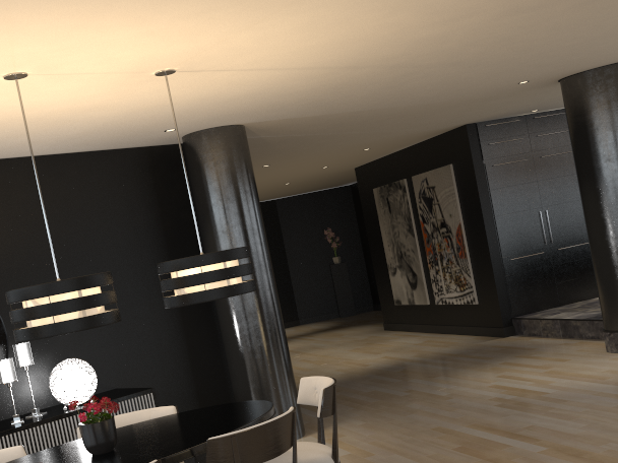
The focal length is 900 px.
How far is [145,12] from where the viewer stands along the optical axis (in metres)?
3.96

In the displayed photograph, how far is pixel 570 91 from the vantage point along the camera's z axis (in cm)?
882

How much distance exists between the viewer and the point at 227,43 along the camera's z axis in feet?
15.7

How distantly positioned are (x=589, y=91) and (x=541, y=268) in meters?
3.41

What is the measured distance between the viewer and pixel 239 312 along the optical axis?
753 centimetres

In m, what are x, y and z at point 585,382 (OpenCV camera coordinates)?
(2.39, 1.30, 7.70)

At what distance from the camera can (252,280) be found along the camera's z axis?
16.7 ft

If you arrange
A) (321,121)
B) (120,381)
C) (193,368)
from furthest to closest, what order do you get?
(321,121), (193,368), (120,381)

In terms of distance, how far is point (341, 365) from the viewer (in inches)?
461

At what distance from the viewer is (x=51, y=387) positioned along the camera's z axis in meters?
6.53

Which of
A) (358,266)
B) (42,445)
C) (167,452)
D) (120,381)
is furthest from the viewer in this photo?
(358,266)

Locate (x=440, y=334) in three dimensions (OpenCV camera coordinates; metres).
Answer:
(1.90, 1.49, 12.89)

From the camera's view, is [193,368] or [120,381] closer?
[120,381]

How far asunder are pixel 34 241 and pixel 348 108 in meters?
2.92

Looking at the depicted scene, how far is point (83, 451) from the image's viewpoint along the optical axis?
15.3 ft

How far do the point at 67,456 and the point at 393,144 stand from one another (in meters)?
8.32

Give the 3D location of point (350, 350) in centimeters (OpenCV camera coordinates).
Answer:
(60, 175, 1303)

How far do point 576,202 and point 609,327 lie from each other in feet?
10.8

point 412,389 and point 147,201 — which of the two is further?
point 412,389

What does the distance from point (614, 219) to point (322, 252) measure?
35.5ft

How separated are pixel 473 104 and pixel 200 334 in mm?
3829

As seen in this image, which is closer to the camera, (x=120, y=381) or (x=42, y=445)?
(x=42, y=445)

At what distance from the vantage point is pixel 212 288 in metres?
4.88
